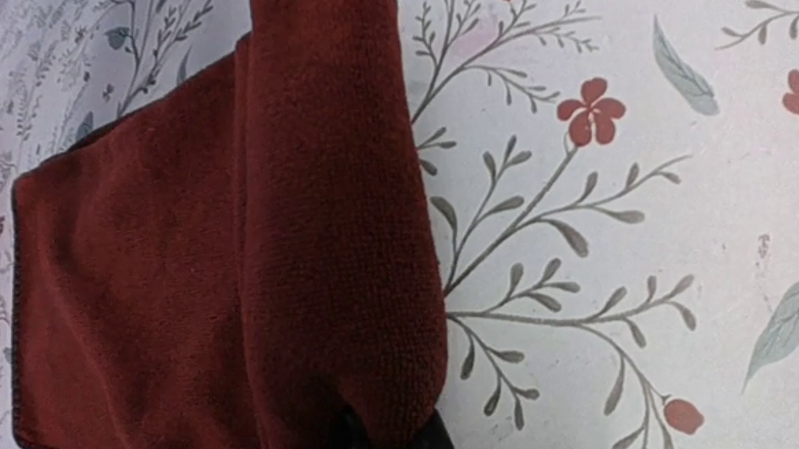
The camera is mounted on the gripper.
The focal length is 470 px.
(1) Measured only along the gripper's pointing direction, how far away from the fingertips is the towel at <229, 305>, in cm? Answer in JSON.
Solution: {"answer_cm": 3.7}
(2) Estimate the left/right move needed to align the gripper with the towel at <229, 305>. I need it in cm. Answer in JSON. Use signs: + is right.
Solution: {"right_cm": -4.6}
